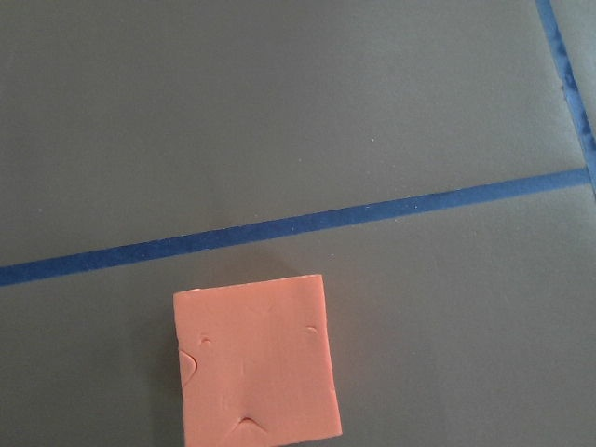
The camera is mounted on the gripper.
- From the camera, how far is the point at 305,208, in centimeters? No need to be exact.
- 24 cm
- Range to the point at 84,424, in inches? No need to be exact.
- 8 in
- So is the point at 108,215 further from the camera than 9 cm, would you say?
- yes
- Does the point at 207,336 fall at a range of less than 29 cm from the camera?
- yes
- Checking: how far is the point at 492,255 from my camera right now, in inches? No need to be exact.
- 10 in
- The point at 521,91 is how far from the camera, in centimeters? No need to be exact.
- 26 cm
